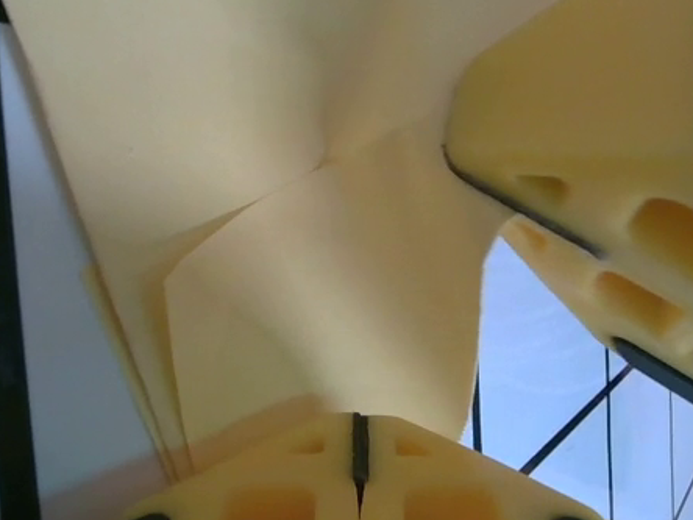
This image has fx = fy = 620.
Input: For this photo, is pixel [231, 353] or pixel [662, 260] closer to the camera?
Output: Pixel [662, 260] is in front.
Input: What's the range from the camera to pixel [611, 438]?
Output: About 22.9 cm from the camera.
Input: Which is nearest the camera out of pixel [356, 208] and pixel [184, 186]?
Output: That would be pixel [184, 186].
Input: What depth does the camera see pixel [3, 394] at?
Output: Roughly 6.5 cm from the viewpoint.
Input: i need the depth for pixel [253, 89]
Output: 8.6 cm or so.
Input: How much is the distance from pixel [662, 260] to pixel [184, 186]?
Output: Close to 5.6 cm.
